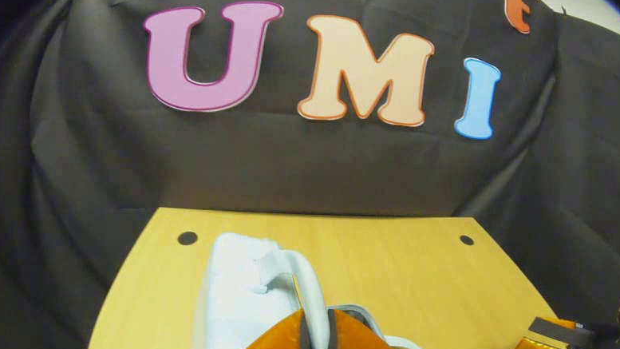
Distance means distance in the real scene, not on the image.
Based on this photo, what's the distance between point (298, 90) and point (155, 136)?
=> 0.363 m.
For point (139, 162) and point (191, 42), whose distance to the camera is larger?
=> Point (139, 162).
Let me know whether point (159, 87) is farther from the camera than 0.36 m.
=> Yes.
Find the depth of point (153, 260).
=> 0.491 m.
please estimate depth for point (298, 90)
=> 0.545 m.
